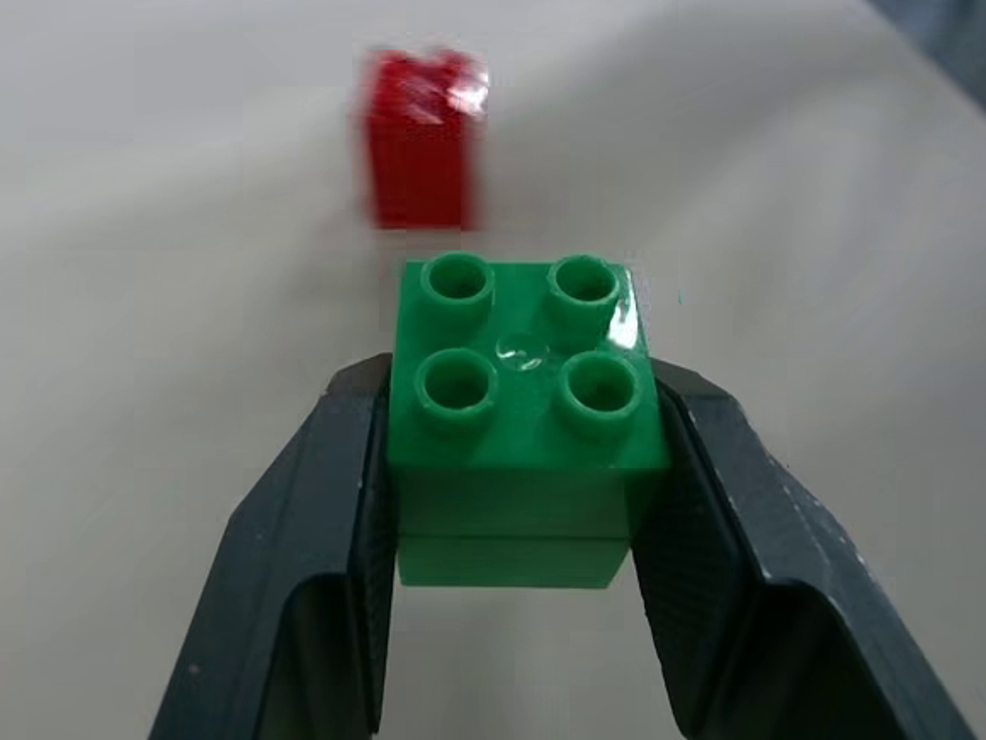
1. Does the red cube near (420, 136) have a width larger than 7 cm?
no
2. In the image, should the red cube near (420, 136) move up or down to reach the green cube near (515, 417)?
down
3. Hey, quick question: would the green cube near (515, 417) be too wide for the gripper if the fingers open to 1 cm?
yes
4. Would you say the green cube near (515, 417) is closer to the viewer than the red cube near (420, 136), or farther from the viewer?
closer
